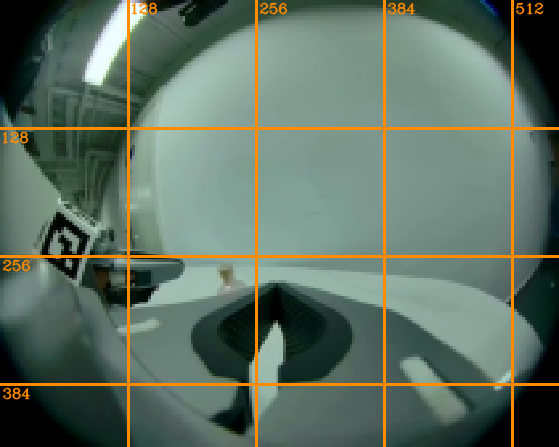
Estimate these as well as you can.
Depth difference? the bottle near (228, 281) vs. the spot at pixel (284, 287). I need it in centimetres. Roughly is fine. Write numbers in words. Thirteen centimetres
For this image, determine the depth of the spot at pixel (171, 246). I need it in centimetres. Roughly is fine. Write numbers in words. Sixty-three centimetres
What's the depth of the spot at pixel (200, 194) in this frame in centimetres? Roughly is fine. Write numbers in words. Fifty centimetres
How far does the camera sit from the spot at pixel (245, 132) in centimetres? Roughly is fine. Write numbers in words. Forty centimetres
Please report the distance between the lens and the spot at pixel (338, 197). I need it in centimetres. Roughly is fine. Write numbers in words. Thirty-five centimetres
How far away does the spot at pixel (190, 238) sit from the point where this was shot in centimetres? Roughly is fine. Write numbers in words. Fifty-six centimetres
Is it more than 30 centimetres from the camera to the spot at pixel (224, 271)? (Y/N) N
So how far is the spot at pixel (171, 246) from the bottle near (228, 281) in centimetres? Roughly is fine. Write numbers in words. Sixty-six centimetres
